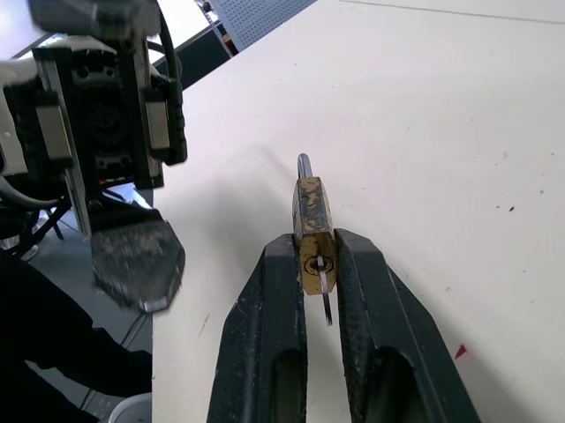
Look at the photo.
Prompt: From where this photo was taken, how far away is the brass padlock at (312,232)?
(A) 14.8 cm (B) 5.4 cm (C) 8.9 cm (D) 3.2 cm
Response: (C) 8.9 cm

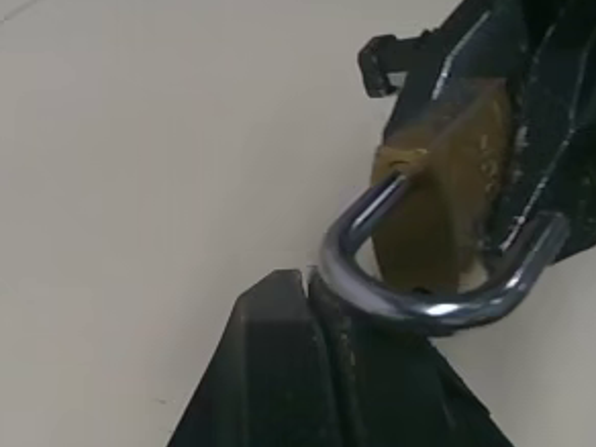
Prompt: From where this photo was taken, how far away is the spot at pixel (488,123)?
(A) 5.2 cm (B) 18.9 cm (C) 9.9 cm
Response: (C) 9.9 cm

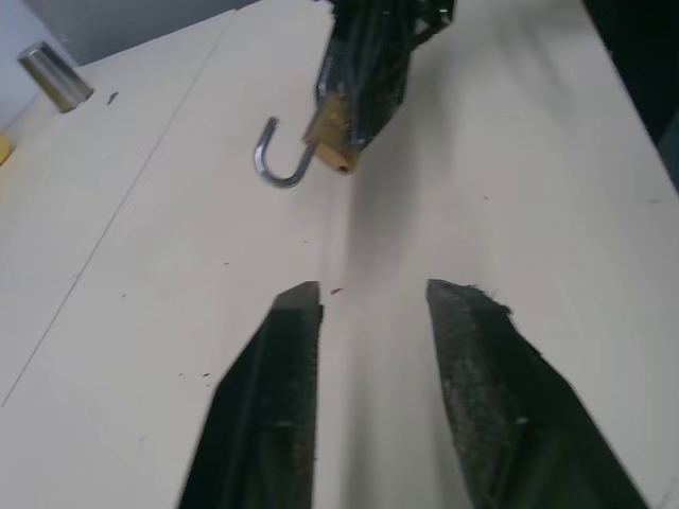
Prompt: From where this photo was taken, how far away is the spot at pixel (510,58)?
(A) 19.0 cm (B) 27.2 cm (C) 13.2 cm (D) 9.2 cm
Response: (B) 27.2 cm

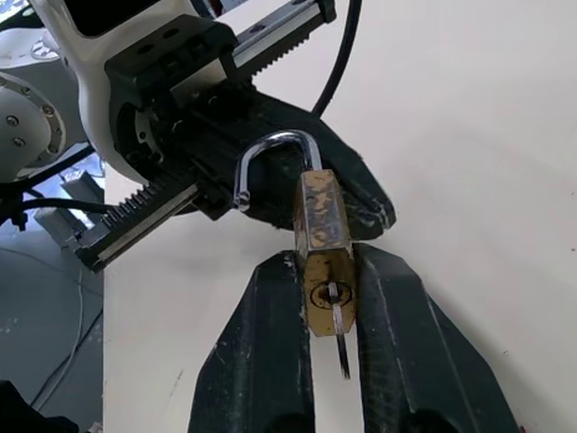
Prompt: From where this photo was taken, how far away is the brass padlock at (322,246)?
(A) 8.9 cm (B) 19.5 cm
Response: (A) 8.9 cm

